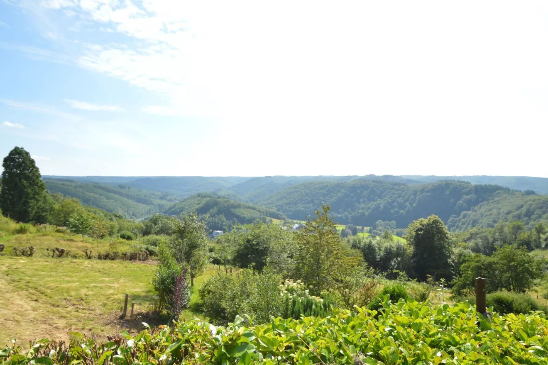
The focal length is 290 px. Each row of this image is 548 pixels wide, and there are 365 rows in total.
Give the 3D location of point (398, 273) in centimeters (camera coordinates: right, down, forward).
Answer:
(1735, 1264, 3866)

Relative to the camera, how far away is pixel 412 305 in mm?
2708

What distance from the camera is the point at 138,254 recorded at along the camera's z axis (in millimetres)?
27685

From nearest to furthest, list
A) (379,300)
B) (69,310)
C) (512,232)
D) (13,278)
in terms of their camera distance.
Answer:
1. (379,300)
2. (69,310)
3. (13,278)
4. (512,232)

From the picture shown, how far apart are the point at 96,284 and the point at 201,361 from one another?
19276 mm

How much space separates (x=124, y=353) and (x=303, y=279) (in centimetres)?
1515

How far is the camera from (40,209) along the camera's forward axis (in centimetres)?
4439

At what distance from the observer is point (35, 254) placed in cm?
2357

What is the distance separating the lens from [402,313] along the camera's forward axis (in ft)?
8.41

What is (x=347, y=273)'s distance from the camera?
604 inches

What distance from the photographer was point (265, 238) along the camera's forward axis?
83.8 ft

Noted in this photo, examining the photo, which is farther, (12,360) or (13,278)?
(13,278)

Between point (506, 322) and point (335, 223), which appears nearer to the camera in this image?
point (506, 322)

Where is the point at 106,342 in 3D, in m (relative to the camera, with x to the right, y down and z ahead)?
(-1.18, 1.14, 2.11)

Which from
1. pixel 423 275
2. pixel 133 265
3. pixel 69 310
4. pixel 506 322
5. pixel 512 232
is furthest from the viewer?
pixel 512 232

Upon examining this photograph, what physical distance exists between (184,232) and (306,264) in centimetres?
701

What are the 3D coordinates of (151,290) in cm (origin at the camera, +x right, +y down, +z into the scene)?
(-691, 621, 1692)

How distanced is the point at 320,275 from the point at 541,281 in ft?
80.9

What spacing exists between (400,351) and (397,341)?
22 centimetres

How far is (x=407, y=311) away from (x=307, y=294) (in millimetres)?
9271

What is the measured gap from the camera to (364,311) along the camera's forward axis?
8.96ft

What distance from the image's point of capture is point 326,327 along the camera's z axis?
232 centimetres

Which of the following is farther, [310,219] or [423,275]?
[423,275]
